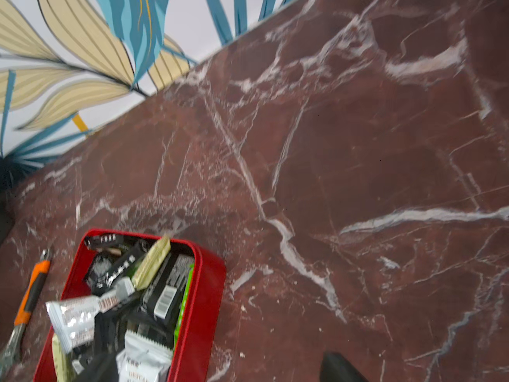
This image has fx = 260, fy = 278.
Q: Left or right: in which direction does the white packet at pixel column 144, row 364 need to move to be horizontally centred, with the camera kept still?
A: right
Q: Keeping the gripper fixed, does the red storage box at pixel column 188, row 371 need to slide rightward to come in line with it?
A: yes
